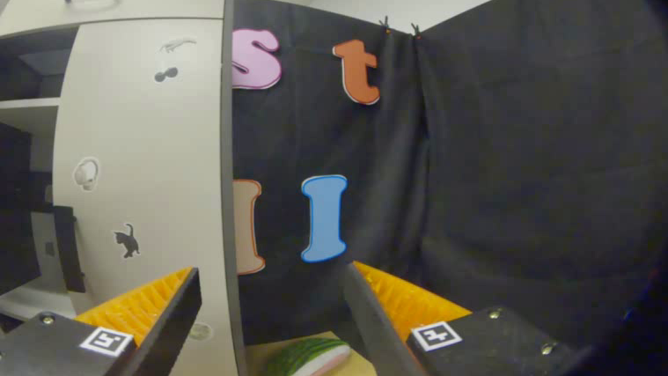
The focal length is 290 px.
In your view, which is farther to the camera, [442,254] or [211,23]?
[442,254]

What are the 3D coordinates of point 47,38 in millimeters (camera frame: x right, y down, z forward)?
(-492, -289, 227)

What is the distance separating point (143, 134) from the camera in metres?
0.31

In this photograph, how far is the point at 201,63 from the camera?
340 mm

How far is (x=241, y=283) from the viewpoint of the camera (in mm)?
765

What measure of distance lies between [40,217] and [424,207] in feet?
4.00

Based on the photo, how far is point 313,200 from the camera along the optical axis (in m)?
0.86

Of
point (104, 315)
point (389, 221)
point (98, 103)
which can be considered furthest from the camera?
point (389, 221)

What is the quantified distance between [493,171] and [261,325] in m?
0.93

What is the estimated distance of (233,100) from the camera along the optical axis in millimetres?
692

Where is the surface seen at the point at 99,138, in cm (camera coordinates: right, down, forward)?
(-30.9, -6.6, 27.4)

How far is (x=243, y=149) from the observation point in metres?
0.73

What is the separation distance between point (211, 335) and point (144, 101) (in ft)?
1.35

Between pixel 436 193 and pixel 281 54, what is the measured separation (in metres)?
0.78

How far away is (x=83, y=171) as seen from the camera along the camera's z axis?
0.867 feet

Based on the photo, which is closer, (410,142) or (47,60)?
(47,60)

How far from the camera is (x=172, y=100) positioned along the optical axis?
0.32m

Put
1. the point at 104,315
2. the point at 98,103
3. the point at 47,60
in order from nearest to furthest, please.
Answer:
the point at 104,315, the point at 98,103, the point at 47,60

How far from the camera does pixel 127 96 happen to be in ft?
0.95

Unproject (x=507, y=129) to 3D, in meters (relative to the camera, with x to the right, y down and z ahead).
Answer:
(0.573, -0.184, 0.776)

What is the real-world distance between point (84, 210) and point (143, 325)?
315 mm

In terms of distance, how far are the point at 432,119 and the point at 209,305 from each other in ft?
3.26

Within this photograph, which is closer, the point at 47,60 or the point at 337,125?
the point at 47,60
